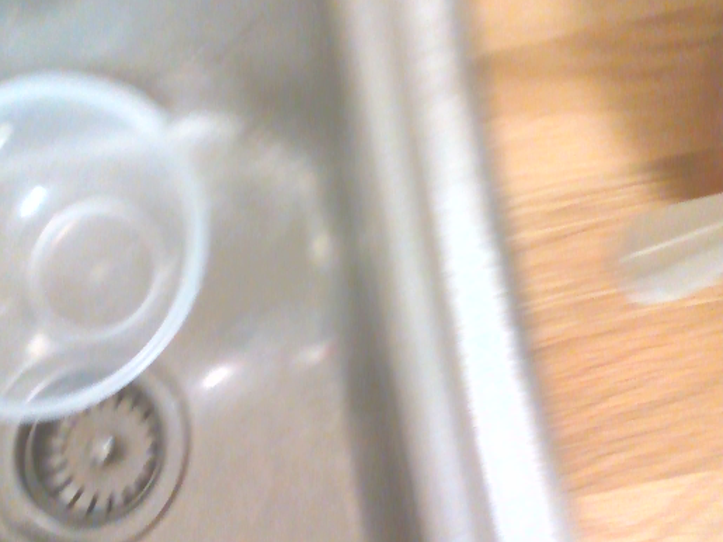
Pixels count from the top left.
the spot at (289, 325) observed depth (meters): 0.469
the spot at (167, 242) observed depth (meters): 0.479
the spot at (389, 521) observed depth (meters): 0.446
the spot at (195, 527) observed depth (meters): 0.451
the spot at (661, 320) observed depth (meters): 0.272
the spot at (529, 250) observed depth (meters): 0.278
